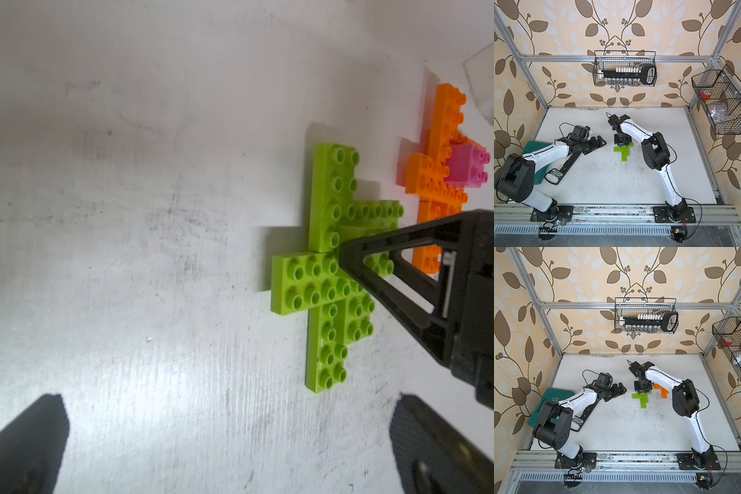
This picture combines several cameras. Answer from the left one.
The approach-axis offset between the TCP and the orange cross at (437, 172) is 21.1 centimeters.
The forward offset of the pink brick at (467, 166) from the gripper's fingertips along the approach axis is 21.3 centimeters.
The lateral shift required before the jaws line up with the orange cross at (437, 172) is 17.8 centimeters to the right.
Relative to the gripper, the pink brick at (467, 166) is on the right.
